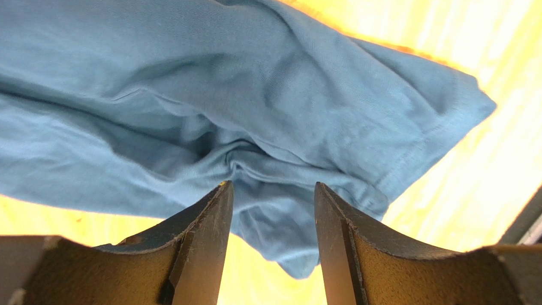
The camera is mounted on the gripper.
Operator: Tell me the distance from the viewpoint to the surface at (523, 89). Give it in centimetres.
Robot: ~16.4 cm.
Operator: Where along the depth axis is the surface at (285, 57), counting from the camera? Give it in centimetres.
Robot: ~15.8 cm.
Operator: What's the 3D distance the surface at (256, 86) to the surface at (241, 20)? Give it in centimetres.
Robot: ~3.7 cm.
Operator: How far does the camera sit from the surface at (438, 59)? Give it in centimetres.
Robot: ~15.9 cm.
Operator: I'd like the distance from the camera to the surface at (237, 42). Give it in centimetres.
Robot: ~15.1 cm.
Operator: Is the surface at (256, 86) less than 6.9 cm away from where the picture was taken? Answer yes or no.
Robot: No.
